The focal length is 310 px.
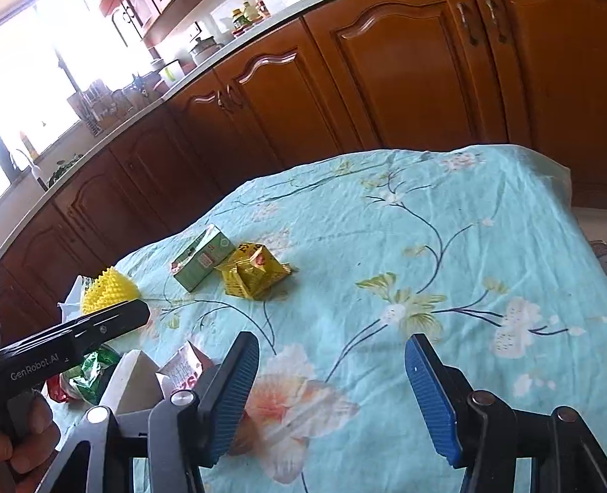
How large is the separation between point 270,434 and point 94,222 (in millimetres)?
1325

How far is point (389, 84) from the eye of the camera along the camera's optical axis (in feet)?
2.39

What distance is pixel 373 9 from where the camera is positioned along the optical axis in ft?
1.91

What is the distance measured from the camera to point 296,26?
72.0 centimetres

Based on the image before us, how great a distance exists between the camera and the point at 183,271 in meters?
0.36

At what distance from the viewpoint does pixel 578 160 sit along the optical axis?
53.8 cm

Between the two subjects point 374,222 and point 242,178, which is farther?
point 242,178

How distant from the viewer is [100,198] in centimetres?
114.1

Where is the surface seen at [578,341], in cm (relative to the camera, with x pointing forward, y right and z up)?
(12.0, 15.9, -5.5)

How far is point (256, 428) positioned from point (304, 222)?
0.23 m

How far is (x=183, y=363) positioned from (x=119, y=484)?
20.0 cm

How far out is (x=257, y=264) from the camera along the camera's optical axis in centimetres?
29.2

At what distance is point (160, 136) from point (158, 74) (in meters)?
0.62

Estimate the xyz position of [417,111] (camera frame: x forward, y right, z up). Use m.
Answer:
(0.744, 0.303, 0.373)

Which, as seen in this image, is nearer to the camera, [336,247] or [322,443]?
[322,443]

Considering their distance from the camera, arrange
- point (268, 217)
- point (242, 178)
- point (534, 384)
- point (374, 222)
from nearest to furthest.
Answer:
point (534, 384), point (374, 222), point (268, 217), point (242, 178)

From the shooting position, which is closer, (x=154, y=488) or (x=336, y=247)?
(x=154, y=488)

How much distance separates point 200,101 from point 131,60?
3.266 feet

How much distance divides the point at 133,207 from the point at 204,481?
4.416 ft

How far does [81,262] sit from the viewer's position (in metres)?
1.09

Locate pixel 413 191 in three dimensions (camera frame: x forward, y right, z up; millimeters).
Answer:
(303, 113, 58)

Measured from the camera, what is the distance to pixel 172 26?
4.961 ft

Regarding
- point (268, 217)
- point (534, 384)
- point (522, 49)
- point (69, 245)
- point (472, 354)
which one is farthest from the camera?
point (69, 245)
